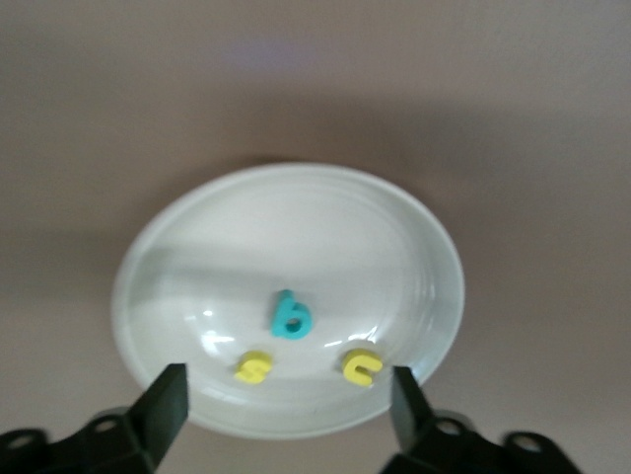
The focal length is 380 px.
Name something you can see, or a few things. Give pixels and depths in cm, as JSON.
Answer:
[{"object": "beige plate", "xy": [325, 217], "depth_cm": 21.0}]

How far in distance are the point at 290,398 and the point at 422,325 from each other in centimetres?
10.8

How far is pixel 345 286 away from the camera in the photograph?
9.30 inches

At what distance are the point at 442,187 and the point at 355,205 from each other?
52 mm

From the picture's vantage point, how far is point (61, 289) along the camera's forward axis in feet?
0.725

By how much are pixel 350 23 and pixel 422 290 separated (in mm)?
154

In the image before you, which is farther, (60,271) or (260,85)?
(60,271)

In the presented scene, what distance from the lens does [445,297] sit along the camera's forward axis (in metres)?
0.233

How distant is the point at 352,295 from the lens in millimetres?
240

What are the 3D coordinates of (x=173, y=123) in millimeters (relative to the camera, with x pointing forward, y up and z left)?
(184, 56, 70)

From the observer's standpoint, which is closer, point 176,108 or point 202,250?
point 176,108

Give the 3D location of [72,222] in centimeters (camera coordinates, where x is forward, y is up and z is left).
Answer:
(20.2, 0.9, 13.1)

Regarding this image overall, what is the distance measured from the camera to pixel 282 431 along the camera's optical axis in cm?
27.0

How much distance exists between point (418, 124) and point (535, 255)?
0.123m

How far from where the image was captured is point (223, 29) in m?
0.168

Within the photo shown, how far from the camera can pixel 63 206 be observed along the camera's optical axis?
19.8 cm

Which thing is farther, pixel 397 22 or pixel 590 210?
pixel 590 210

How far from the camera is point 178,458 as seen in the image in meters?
0.303
